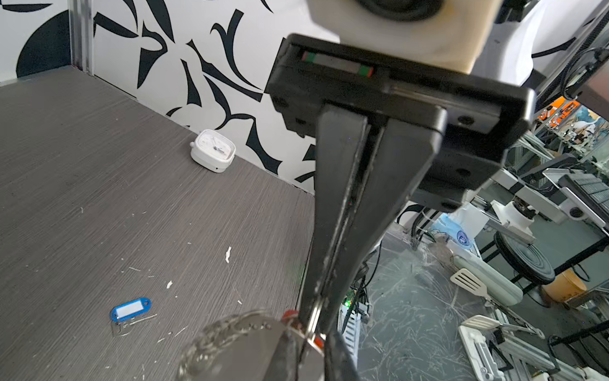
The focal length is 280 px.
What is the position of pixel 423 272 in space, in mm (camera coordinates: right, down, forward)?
(317, 202, 740)

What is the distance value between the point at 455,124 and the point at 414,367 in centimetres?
55.7

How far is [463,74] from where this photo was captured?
0.105m

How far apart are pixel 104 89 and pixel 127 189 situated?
0.337 metres

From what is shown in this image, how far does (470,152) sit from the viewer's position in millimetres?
117

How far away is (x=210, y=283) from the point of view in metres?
0.480

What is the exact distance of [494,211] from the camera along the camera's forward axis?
3.915ft

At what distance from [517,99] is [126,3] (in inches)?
33.74

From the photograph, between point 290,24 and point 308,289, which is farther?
point 290,24

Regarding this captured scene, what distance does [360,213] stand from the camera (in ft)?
0.337

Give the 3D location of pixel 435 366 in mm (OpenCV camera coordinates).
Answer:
(260, 325, 551)

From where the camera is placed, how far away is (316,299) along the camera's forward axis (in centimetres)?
10.4

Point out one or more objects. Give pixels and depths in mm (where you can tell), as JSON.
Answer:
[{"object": "small white clock", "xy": [214, 150], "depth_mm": 670}, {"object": "blue key", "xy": [129, 308], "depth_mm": 400}, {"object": "blurred keyring", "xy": [227, 336]}]

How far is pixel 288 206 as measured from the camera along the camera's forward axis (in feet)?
2.302

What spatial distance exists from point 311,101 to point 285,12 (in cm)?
60.6

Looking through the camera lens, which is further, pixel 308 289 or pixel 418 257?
pixel 418 257

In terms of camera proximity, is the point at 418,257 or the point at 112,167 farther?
the point at 418,257

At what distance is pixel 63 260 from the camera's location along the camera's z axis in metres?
0.411
